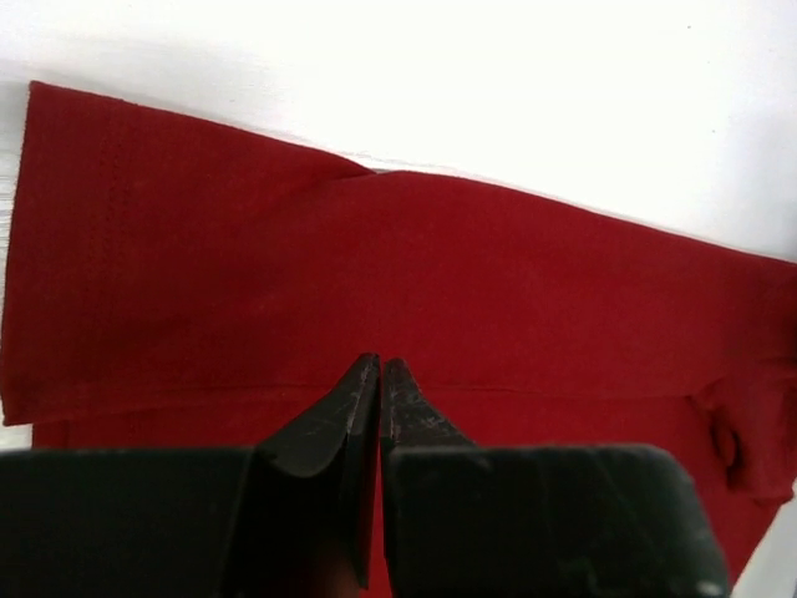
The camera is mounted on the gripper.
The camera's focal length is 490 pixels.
What distance along the pointing axis separates the jaws from the red fabric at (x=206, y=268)? Use inches.
Answer:
Around 1 inch
If the gripper were to line up with the red fabric, would it shift left or right?
Answer:
Left
